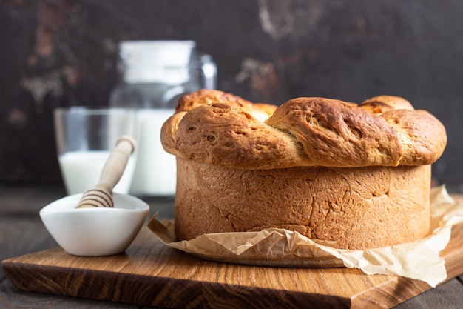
Which is the more distant of the white ceramic bowl and the glass of milk at (92, 144)?
glass of milk
Which is the more distant of the brioche loaf and the jar of milk at (158, 101)?
jar of milk
Which is the more distant of the golden brown crust at (301, 132) and the surface at (336, 43)?
surface at (336, 43)
